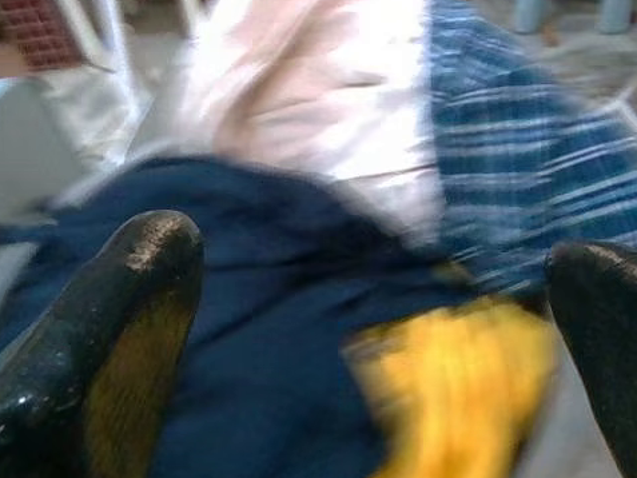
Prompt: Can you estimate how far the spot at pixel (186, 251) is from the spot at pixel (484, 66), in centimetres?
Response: 24.5

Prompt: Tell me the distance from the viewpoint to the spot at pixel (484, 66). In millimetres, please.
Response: 285

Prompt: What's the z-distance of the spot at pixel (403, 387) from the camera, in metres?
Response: 0.265

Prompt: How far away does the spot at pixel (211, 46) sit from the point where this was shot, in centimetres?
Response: 34.6

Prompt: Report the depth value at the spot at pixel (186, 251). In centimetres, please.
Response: 9.1

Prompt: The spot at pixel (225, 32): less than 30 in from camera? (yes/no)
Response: Yes

